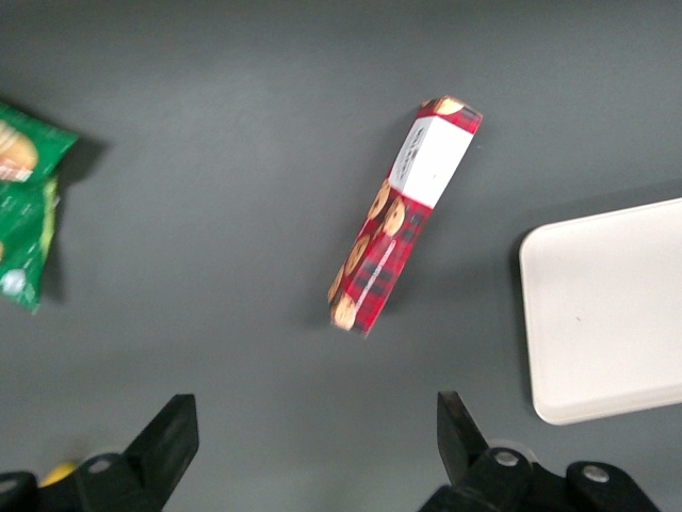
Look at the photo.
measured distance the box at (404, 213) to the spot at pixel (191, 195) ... 238 mm.
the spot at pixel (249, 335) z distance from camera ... 497 mm.
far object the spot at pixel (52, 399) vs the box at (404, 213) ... The spot at pixel (52, 399).
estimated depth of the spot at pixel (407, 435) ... 538 mm.
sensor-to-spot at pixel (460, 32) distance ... 423 mm.
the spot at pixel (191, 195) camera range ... 455 mm.
